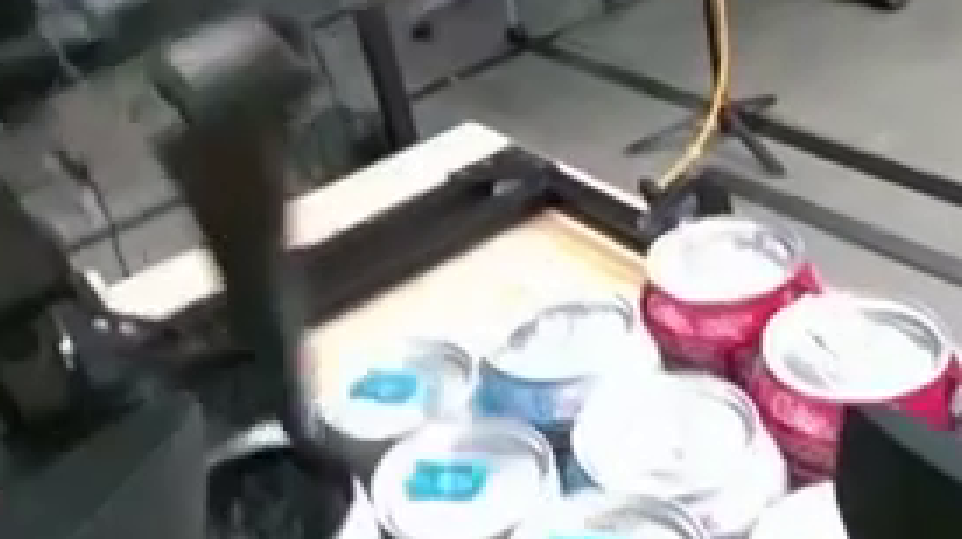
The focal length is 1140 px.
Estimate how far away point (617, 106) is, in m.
2.991
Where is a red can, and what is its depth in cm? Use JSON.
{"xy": [729, 267], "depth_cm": 39.6}
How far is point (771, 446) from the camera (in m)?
0.322
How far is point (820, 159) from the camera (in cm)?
250.8
